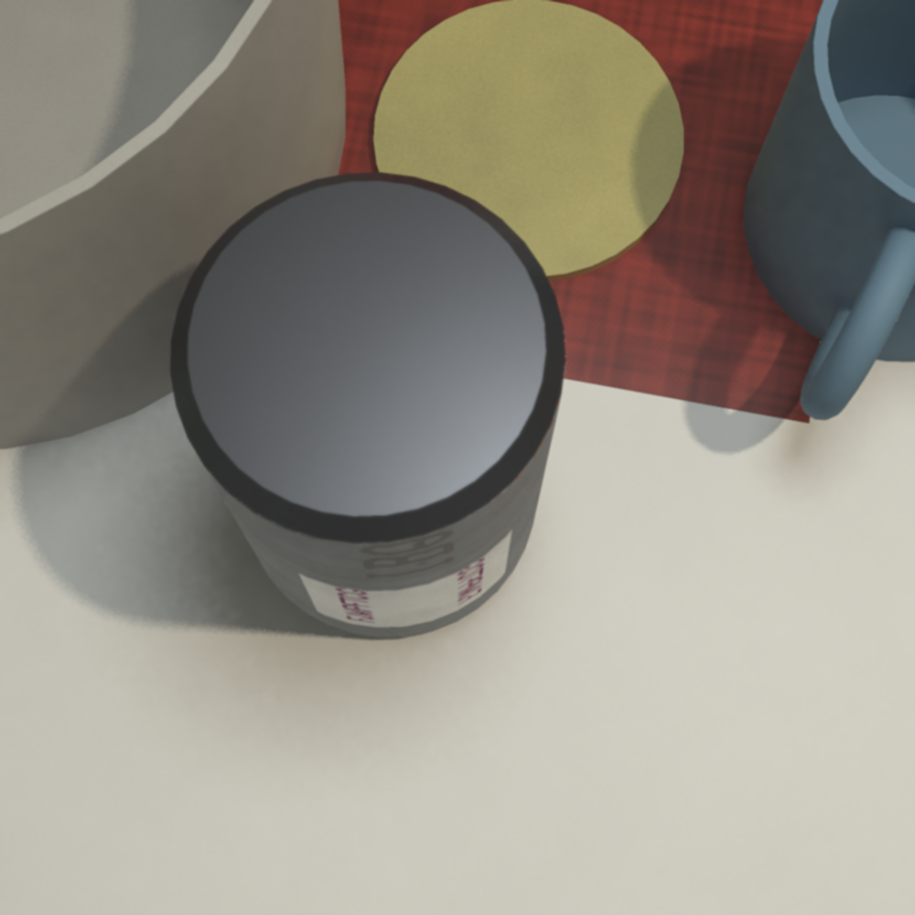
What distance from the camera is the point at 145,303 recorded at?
32.5 centimetres

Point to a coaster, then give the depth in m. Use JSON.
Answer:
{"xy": [538, 127], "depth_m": 0.398}

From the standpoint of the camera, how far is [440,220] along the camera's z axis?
0.273 meters

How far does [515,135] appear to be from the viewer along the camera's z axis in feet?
1.302

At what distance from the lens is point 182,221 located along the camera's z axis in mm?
306

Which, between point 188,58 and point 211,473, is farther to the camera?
point 188,58

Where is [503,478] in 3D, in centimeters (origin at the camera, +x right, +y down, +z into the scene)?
(0.8, 0.4, 26.2)

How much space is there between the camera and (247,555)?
367 millimetres

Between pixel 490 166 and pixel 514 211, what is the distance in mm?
15

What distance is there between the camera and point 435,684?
358 mm

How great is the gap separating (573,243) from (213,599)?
133mm

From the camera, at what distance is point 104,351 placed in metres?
0.335

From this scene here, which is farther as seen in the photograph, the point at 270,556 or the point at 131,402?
the point at 131,402

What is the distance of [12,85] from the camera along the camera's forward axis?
401 millimetres

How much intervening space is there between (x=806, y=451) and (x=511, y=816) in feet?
0.396

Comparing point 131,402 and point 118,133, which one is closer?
point 131,402

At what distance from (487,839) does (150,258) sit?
15.8cm

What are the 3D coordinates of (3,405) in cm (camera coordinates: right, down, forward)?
(-10.8, -1.2, 34.4)
